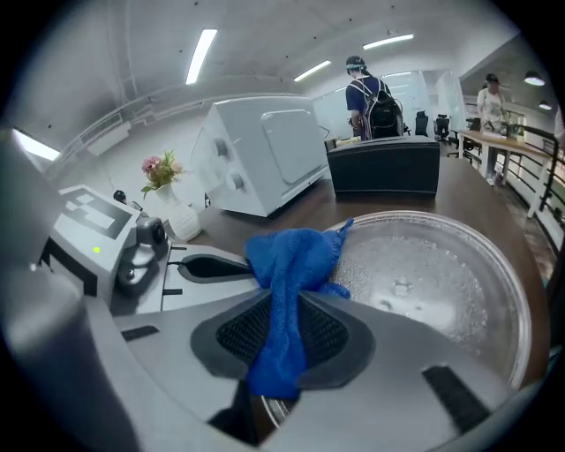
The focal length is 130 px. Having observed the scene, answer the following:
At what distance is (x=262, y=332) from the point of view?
0.09 m

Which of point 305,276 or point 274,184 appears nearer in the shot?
point 305,276

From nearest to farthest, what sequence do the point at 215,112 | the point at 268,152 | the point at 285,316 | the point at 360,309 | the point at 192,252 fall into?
the point at 360,309, the point at 285,316, the point at 192,252, the point at 215,112, the point at 268,152

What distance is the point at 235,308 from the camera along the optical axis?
0.229ft

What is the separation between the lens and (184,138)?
238.9cm

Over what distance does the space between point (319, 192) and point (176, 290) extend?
0.34 meters

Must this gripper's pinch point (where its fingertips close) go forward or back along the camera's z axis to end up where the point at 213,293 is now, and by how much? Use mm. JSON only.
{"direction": "back", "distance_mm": 18}

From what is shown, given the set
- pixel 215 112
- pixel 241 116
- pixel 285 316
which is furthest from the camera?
pixel 241 116

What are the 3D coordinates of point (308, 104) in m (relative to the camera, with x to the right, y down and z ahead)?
(0.068, -0.352, 0.306)

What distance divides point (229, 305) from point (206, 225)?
490 millimetres

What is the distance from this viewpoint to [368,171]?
21.8 cm

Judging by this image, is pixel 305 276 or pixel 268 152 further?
pixel 268 152

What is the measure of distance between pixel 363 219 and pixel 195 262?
0.706ft

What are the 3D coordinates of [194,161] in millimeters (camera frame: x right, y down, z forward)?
(-325, -232, 398)

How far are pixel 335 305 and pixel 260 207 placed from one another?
0.774 feet

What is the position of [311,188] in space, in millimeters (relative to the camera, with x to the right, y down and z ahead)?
(78, -110, 384)

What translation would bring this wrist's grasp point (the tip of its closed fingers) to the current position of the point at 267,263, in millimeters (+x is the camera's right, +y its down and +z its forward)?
(-9, -18, 13)

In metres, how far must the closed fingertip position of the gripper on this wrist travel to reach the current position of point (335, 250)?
0.07

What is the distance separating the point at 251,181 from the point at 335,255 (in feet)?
0.65

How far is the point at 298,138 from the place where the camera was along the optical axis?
301mm

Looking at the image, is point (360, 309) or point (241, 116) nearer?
point (360, 309)

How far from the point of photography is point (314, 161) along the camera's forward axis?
0.36 m

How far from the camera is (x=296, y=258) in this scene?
119 mm

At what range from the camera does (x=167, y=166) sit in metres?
0.31

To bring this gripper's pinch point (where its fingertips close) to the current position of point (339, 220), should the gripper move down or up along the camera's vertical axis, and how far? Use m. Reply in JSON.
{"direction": "up", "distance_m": 0.062}

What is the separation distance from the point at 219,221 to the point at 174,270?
39.7 cm

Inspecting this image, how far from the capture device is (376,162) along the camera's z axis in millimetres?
199
